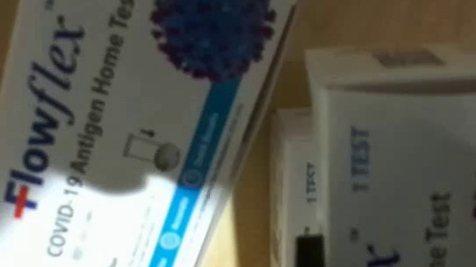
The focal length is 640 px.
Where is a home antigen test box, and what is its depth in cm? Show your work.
Location: (155, 14)
Endpoints: (2, 81), (251, 138)
Span in pixels = sqrt((251 - 2)^2 + (138 - 81)^2) = 255 px
Actual span ≈ 6.6 cm
Distance = focal length * actual span / span in pixels = 640 * 6.6 / 255 = 16.6 cm
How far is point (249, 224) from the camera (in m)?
0.23
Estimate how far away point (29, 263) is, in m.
0.19
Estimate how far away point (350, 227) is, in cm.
14.4
